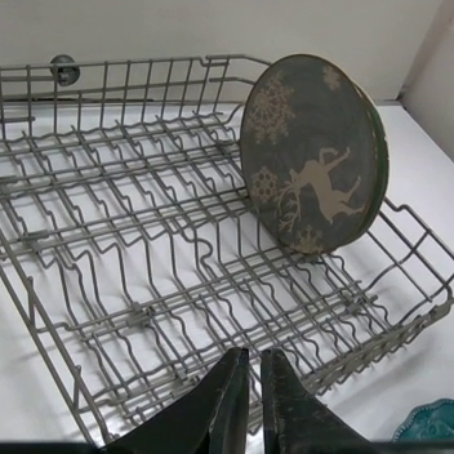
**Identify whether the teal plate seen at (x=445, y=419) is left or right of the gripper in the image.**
I'm going with right.

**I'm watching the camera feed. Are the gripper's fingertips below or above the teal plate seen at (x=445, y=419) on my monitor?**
The gripper's fingertips appear above the teal plate seen at (x=445, y=419) in the photo.

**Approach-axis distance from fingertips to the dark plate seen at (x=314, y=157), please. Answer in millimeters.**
That'd be 384 mm.

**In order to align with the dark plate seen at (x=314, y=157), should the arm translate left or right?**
Right, judging by the image.

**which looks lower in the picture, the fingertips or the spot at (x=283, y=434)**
In the picture, the spot at (x=283, y=434) appears lower than the fingertips.

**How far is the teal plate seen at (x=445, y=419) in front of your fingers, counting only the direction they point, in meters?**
0.149 m.

